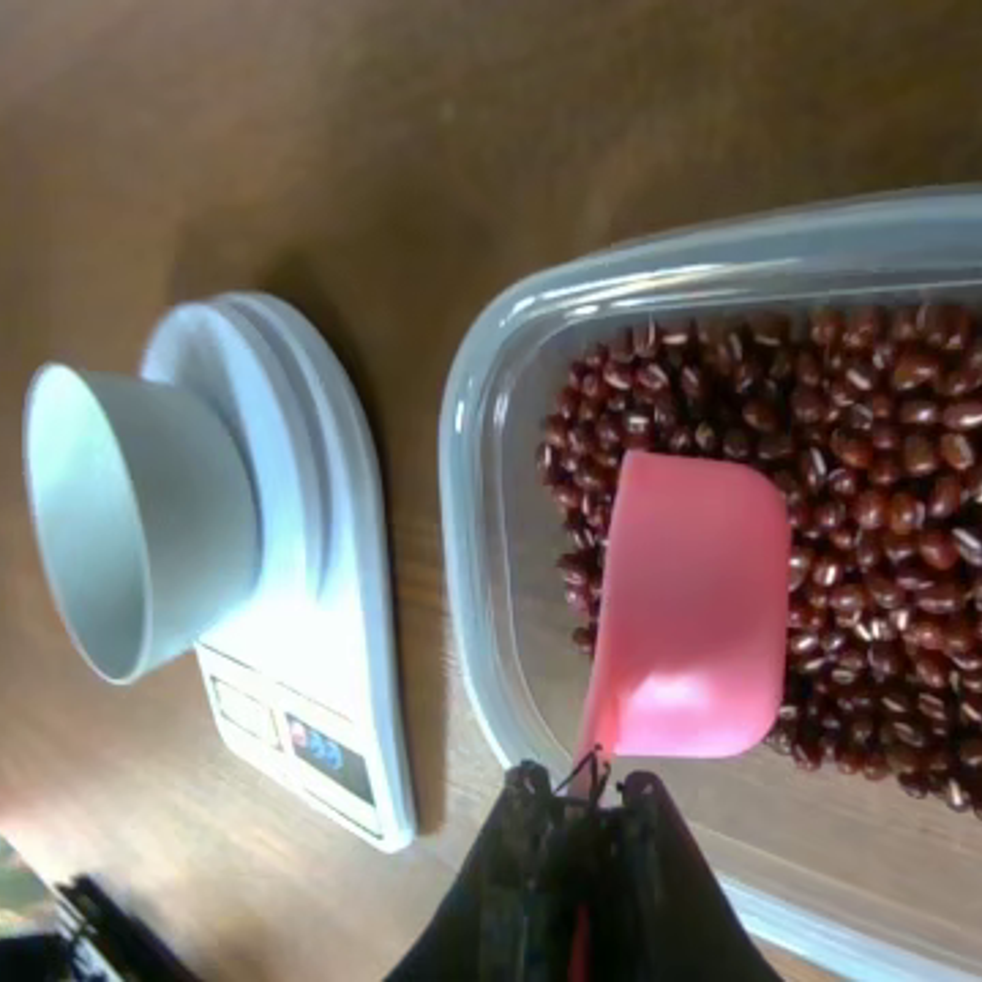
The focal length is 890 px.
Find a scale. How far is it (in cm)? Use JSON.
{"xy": [298, 666], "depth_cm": 36.2}
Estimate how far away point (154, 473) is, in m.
0.29
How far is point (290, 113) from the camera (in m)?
0.35
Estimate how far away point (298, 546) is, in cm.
31.7
